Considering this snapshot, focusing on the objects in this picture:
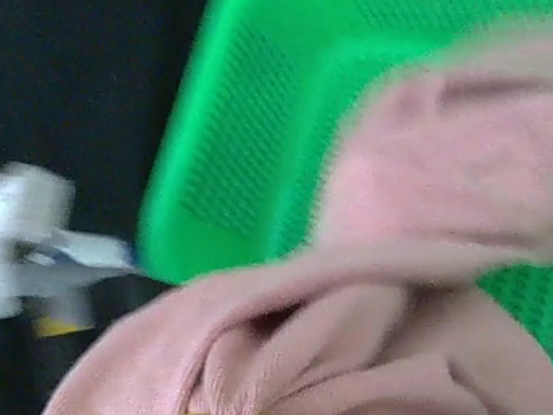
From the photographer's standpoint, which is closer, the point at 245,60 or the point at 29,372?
the point at 29,372

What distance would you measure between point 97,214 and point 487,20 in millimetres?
281

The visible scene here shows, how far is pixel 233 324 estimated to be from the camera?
4.21 inches

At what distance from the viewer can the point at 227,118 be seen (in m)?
0.41

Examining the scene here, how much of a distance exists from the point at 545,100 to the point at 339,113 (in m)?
0.16

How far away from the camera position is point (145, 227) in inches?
16.53

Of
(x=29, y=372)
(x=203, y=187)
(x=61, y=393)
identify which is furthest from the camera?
(x=203, y=187)

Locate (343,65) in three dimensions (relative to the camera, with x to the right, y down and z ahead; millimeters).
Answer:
(49, -105, 469)

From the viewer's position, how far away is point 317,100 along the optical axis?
0.47m

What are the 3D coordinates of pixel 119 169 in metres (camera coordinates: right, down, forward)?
(-0.102, -0.024, 0.402)

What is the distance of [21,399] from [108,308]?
5.4 cm

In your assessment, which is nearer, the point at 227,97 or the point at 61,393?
the point at 61,393

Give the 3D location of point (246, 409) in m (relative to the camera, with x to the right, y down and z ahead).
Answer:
(-0.004, 0.028, 0.086)

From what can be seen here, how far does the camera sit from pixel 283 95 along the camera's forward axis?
449 millimetres

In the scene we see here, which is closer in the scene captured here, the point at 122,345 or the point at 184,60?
the point at 122,345

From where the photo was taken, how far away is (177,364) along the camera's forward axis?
4.02 inches

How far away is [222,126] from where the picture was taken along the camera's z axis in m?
0.41

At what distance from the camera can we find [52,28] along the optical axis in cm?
40.9

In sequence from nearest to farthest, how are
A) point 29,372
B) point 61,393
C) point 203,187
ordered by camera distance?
1. point 61,393
2. point 29,372
3. point 203,187

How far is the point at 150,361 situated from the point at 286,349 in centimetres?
2.5

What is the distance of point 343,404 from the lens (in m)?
0.11

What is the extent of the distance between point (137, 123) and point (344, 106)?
0.15 m

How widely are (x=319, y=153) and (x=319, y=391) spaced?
36.3cm
